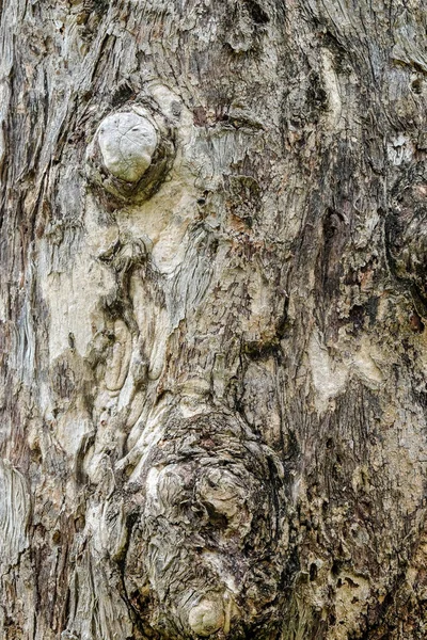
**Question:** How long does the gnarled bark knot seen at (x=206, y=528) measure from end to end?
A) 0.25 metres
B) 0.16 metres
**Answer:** A) 0.25 metres

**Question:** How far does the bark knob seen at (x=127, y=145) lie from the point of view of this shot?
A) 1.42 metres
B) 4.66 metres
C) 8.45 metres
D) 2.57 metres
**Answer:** A) 1.42 metres

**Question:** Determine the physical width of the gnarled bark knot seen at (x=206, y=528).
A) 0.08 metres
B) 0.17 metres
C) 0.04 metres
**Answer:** B) 0.17 metres

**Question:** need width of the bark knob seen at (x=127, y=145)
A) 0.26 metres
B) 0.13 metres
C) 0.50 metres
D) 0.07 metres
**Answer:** D) 0.07 metres

